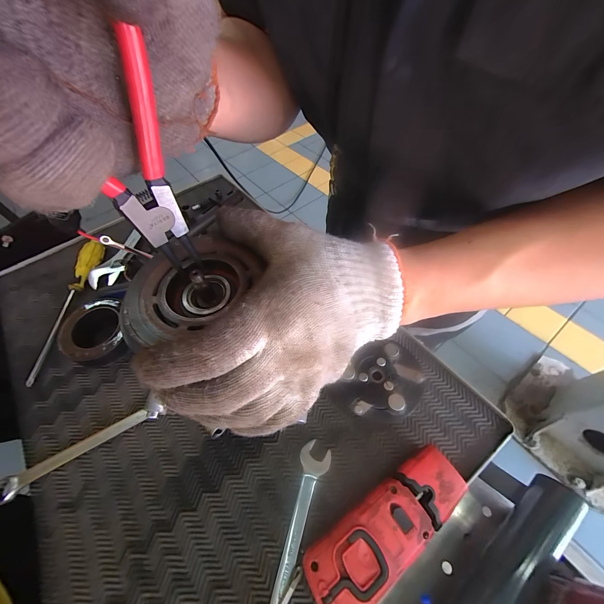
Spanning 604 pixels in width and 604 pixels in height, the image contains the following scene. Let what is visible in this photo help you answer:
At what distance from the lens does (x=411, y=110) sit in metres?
0.19

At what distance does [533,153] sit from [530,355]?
1.39 m

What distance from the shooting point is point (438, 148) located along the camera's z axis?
0.20 metres

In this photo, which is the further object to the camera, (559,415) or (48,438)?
(559,415)

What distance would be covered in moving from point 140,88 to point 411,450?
14.03 inches

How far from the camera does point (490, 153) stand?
16.9 cm

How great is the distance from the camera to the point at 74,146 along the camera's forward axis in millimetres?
100

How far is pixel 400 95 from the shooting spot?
0.593 feet

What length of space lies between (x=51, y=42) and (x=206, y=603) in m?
0.38

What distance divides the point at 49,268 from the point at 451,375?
2.163ft

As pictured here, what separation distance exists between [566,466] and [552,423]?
165 mm

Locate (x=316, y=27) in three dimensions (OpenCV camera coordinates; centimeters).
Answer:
(1.0, -18.6, 18.1)

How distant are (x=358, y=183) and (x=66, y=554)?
46.0 centimetres

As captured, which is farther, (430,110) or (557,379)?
(557,379)

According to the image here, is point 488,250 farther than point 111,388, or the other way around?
point 111,388

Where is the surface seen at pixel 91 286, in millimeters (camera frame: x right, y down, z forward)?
(-347, -26, 440)

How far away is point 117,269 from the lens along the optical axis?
449 mm

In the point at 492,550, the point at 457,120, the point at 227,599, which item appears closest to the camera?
the point at 457,120

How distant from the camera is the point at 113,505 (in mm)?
275

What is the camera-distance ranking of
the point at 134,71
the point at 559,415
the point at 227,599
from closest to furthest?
the point at 134,71, the point at 227,599, the point at 559,415

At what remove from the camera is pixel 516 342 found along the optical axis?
125.3 cm

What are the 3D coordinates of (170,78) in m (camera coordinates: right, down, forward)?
(-0.061, -0.104, 0.125)

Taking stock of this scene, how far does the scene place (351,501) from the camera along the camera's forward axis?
267mm
